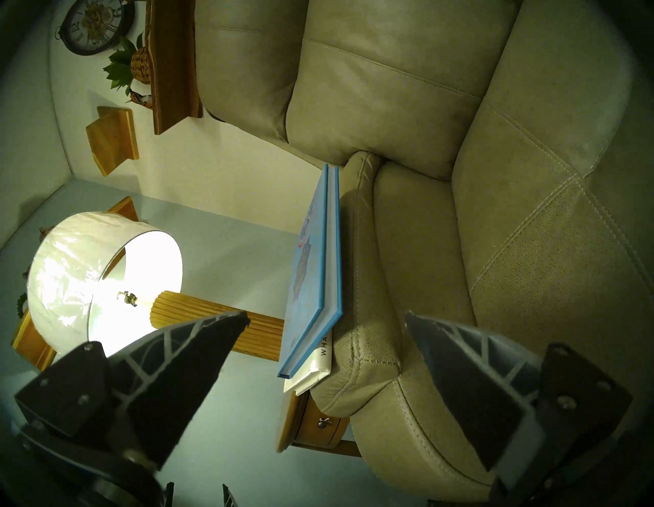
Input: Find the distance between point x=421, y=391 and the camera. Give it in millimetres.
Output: About 193 millimetres.
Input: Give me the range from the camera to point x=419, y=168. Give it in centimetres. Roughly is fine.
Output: About 48 centimetres.
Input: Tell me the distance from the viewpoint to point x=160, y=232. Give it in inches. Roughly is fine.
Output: About 28 inches.
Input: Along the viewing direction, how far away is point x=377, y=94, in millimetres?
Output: About 400 millimetres.
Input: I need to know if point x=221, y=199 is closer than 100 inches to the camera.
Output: Yes.
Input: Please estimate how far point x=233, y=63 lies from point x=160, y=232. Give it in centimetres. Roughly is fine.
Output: About 51 centimetres.
